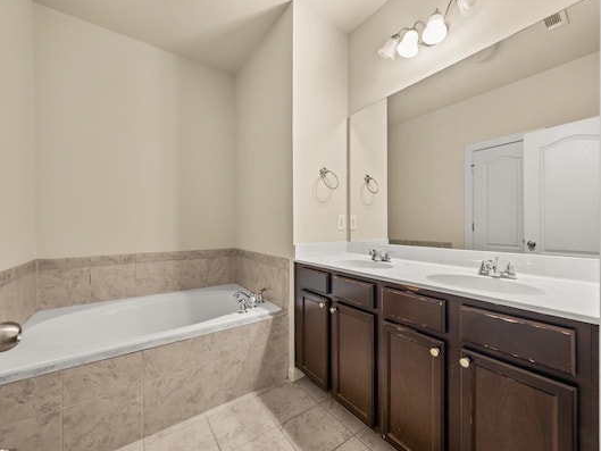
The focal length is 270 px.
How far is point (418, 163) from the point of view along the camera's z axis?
6.06ft

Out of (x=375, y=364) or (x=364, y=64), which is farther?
(x=364, y=64)

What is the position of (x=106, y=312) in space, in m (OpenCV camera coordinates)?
(-1.45, 0.66, 2.09)

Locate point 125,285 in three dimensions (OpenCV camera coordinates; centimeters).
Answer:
(-143, 50, 230)

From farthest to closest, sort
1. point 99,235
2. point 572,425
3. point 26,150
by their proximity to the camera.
point 99,235
point 26,150
point 572,425

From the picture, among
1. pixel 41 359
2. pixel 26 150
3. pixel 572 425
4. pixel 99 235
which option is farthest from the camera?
pixel 99 235

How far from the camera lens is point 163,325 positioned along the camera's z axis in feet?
7.59

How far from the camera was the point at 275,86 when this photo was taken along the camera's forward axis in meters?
2.18

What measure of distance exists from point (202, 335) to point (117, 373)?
0.43 meters

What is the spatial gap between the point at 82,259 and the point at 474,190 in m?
2.76

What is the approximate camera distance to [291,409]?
1675 millimetres

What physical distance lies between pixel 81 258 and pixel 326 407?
2082 mm

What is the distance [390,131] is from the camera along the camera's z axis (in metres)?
2.01

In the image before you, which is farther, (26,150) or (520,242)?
(26,150)

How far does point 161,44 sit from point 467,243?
9.29 feet

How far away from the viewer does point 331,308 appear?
1645mm

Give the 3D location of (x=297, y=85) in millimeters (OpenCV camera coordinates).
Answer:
(-18, -998, 1976)

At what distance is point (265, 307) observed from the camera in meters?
2.07

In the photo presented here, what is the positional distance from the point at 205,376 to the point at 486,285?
164cm

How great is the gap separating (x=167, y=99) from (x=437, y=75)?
2183 millimetres

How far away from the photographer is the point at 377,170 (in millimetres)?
2119

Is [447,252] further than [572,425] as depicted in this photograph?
Yes

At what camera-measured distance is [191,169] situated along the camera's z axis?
2604mm
